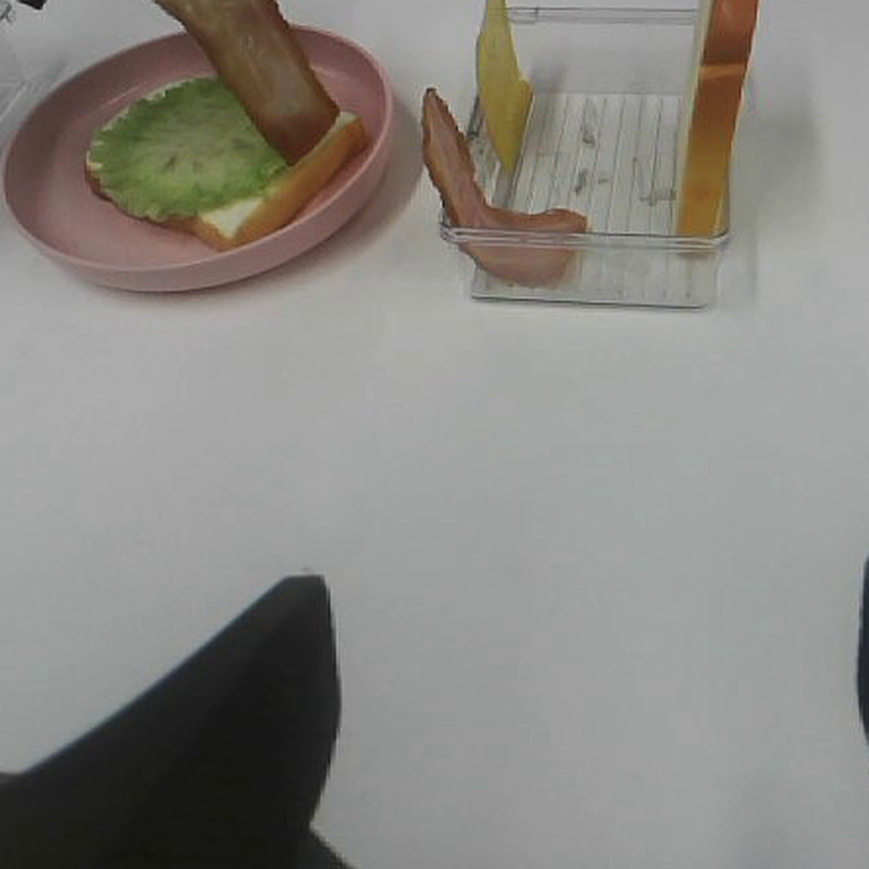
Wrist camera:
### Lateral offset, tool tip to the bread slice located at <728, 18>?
right by 69 millimeters

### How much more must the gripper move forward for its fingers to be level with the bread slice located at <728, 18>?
338 millimeters

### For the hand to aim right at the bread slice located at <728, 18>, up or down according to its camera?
up

